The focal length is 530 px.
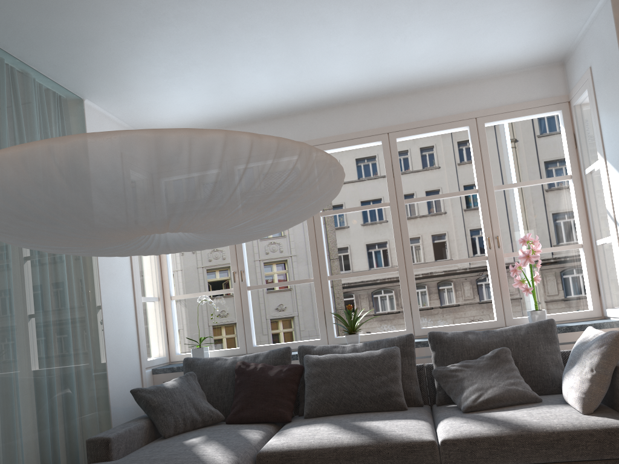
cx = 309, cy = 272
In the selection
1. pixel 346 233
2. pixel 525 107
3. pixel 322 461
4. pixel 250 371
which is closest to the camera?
pixel 322 461

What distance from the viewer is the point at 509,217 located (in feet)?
177

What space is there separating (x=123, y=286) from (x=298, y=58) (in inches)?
81.1

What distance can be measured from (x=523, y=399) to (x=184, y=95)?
3065 mm

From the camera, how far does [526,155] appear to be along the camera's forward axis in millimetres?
51019

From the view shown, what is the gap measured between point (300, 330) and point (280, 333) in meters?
2.37

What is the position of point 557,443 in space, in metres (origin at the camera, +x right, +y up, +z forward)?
(1.19, -0.82, 2.55)

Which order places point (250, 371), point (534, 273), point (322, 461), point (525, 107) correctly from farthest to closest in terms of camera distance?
point (534, 273), point (525, 107), point (250, 371), point (322, 461)

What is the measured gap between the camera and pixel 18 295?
2906mm

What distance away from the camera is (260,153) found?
5.17 feet

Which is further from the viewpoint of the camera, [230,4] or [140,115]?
[140,115]

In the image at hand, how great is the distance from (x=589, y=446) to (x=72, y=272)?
3077 millimetres

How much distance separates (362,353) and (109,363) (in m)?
1.73

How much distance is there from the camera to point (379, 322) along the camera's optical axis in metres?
59.1

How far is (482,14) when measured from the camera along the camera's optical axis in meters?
3.26

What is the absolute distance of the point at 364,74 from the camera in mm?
3916

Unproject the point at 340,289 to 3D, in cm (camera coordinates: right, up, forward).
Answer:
(342, -190, 5997)

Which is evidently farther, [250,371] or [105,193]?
[250,371]

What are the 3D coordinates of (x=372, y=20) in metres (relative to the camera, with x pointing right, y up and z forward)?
(0.37, 1.50, 3.19)

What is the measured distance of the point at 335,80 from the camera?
395 cm

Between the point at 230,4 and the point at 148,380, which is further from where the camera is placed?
the point at 148,380

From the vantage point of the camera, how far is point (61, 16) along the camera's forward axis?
279cm

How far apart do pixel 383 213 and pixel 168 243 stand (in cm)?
5834
